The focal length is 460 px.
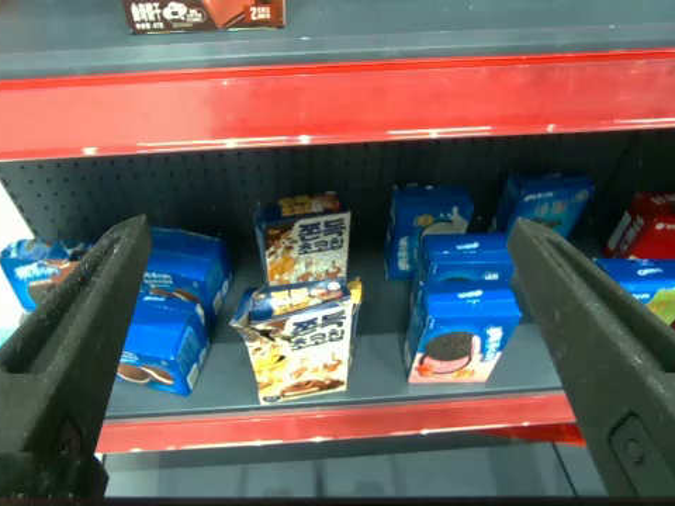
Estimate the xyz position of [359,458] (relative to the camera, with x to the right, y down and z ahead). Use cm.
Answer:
(3.5, 37.5, 84.4)

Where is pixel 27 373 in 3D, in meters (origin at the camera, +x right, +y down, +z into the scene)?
(-0.056, 0.022, 0.078)

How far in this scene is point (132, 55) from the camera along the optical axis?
0.227 m

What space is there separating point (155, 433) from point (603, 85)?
20.58 inches

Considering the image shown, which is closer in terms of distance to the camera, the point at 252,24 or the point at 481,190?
the point at 252,24

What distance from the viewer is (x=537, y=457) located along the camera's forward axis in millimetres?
874

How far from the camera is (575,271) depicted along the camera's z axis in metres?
0.113

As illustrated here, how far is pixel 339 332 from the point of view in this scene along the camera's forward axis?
464 mm

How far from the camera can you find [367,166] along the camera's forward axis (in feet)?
2.066

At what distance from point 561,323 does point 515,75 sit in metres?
0.175

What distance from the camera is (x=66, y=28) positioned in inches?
9.88

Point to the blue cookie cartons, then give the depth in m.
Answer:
(461, 316), 0.468 m

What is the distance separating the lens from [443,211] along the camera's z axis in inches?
23.26

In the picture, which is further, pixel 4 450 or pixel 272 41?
pixel 272 41

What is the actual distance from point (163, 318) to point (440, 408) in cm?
33.1

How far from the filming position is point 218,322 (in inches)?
23.62

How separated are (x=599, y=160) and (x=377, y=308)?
367 millimetres

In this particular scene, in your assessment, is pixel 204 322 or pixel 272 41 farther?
pixel 204 322
